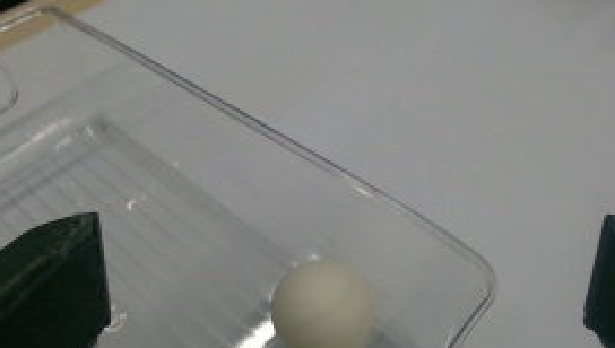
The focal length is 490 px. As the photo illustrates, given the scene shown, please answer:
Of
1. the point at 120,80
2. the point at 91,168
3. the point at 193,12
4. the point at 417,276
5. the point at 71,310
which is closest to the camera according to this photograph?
the point at 71,310

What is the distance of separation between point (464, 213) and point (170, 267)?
155mm

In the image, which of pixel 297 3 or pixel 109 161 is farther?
pixel 297 3

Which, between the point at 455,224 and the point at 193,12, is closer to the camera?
the point at 455,224

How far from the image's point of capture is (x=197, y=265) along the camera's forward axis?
243 millimetres

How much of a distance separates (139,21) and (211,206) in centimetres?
22.0

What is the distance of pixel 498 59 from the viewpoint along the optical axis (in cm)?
35.2

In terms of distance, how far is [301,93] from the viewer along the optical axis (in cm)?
33.7

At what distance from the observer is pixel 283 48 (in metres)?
0.374

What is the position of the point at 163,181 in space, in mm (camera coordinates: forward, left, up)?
(283, 83, -5)

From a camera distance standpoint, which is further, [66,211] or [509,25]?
[509,25]

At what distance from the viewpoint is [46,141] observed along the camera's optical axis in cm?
31.0

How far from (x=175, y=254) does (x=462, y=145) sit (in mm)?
177

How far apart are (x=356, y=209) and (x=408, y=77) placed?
121mm

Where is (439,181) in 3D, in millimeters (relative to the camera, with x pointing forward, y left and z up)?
(278, -74, -5)

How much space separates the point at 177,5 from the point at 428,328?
1.121ft

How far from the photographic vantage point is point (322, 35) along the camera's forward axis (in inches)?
15.10

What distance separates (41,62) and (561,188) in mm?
372

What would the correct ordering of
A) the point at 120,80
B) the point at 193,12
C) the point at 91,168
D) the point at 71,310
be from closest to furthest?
the point at 71,310 → the point at 91,168 → the point at 120,80 → the point at 193,12

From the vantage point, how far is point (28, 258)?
69 mm

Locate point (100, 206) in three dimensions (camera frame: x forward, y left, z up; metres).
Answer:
(0.271, 0.115, -0.018)

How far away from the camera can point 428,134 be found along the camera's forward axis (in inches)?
11.95

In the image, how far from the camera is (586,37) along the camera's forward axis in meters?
0.366
